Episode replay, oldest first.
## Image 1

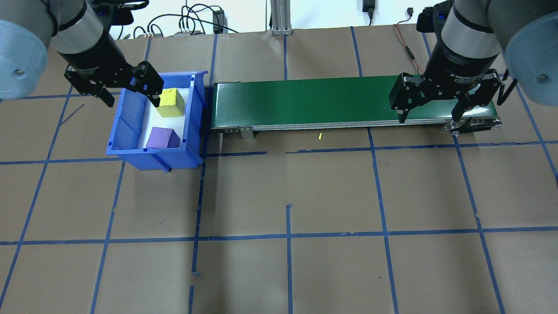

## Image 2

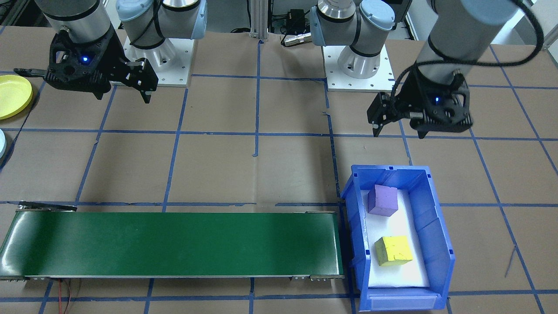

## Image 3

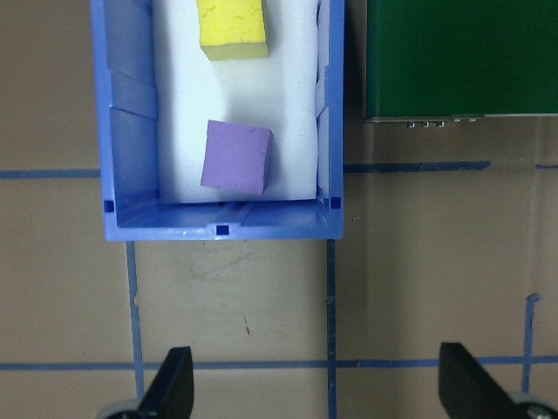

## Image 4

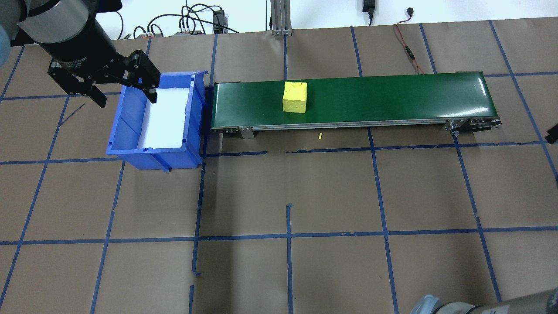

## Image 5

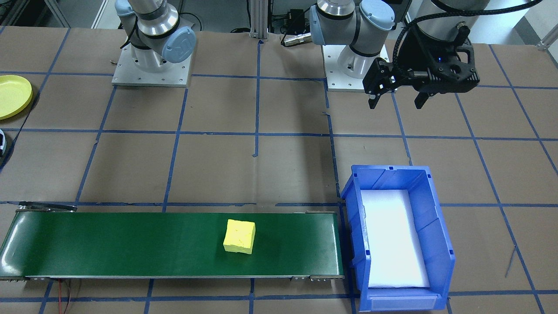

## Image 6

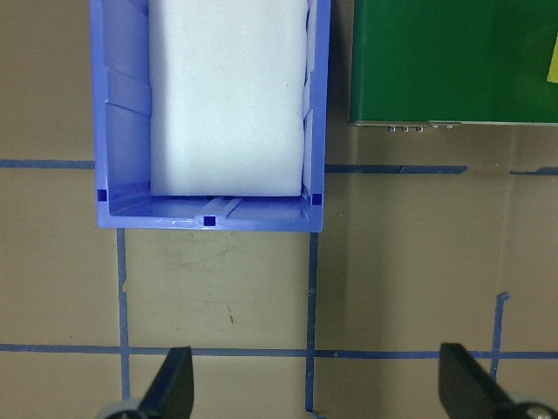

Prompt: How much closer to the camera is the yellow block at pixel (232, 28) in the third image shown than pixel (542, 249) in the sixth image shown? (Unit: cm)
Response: 13.9

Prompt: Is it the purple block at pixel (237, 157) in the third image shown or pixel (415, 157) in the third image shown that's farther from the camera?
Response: pixel (415, 157) in the third image shown

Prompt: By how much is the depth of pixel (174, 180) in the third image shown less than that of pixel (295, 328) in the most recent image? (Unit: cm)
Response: 8.3

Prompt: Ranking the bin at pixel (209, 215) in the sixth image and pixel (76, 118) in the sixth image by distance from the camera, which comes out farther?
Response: pixel (76, 118) in the sixth image

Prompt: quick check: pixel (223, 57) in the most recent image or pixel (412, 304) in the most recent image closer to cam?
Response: pixel (223, 57) in the most recent image

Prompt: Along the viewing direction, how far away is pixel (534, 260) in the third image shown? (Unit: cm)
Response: 47.9

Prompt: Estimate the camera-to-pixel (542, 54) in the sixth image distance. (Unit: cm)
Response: 40.2

